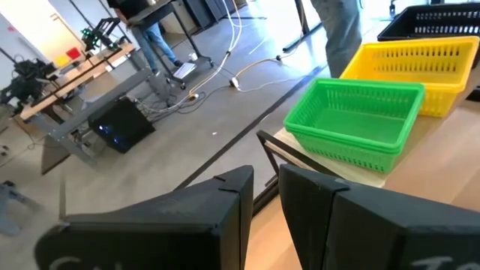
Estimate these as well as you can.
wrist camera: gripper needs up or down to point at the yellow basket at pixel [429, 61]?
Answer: Up
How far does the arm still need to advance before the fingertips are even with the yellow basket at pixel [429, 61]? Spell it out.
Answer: Twelve inches
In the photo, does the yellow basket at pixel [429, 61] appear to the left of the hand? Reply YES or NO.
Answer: NO
